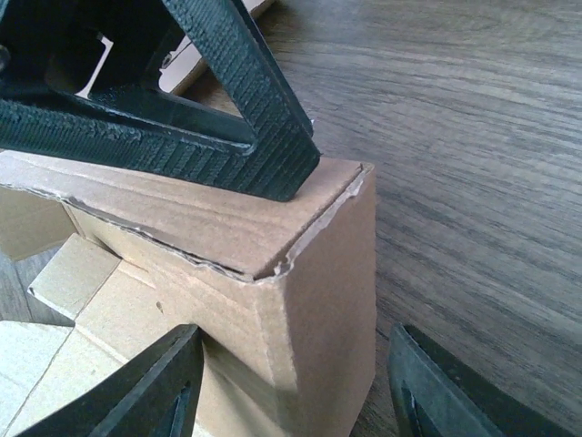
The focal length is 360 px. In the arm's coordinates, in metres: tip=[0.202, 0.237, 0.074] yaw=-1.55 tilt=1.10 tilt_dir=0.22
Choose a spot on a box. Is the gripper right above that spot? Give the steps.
Box: at (274, 277)
Going straight down, the gripper lands at: (295, 346)
Gap right in the image: about 0.010 m, after correcting for the viewing angle (in raw pixels, the point is left of the landing spot)
Gap up in the image: about 0.003 m
Image right, in the arm's axes = (cos(yaw), sin(yaw)) = (cos(-1.55), sin(-1.55)) = (0.021, -1.000)
Image up, in the arm's axes = (-sin(yaw), cos(yaw)) = (1.000, 0.021)
Move = gap right * image right + gap up * image up = 0.010 * (0.021, -1.000) + 0.003 * (1.000, 0.021) = (0.003, -0.010) m
Target = tip + move = (0.202, 0.237) + (0.003, -0.010) = (0.205, 0.227) m
Length of the move = sqrt(0.003^2 + (-0.010)^2) = 0.010 m
Lined up (within 0.02 m)? 0.010 < 0.02, so yes
